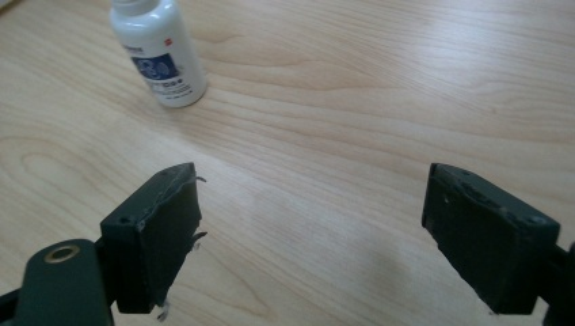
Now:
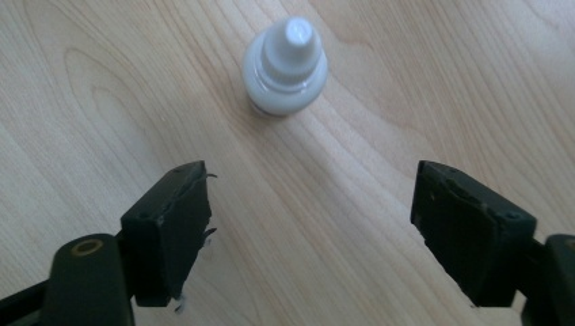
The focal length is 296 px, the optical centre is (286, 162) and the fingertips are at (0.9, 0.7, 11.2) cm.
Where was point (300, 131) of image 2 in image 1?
[214, 104]
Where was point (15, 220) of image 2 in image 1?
out of view
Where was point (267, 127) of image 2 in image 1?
[184, 114]
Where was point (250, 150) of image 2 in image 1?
[178, 137]
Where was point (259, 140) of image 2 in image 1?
[182, 126]
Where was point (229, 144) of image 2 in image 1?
[156, 141]
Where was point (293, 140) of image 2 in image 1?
[212, 112]
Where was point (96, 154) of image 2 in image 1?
[28, 207]
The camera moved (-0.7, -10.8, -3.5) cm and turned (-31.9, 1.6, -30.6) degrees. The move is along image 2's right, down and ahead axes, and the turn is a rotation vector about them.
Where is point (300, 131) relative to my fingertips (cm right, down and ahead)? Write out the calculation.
Match in image 1: (214, 104)
Lens distortion: small
With the camera's turn undone = (214, 104) rotated by (31.9, -1.6, 30.6) degrees = (287, -155)
Parallax in y = -155 − 131 = -286 px
Pixels from centre = -155 − 162 = -317 px
Depth = (focal length × move down − pixels from centre × move ahead) / parallax = (296 × (-10.8) − (-317) × (-3.5)) / (-286) = (-3196.8 − 1109.5) / (-286) = -4306.3 / (-286) = 15.1 cm
Right of the camera = (x − centre x) × depth / focal length = (300 − 286) × 15.1 / 296 = 0.7 cm
Down from the camera = (y − centre y) × depth / focal length = (131 − 162) × 15.1 / 296 = -1.6 cm
From the fingertips = (right, down, depth) − fingertips = (0.7, -1.6, 15.1) − (0.9, 0.7, 11.2) = (-0.2, -2.3, 3.9) cm
Between the fingers? no
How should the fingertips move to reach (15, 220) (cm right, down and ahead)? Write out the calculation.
Match in image 1: out of view, so can't triangulate
Depth by eye ≈ 14.2 cm
Right of the camera ≈ -13.2 cm
Down from the camera ≈ 2.8 cm
From the fingertips = (right, down, depth) − fingertips = (-13.2, 2.8, 14.2) − (0.9, 0.7, 11.2) = (-14.1, 2.1, 3.0) cm
Between the fingers? no
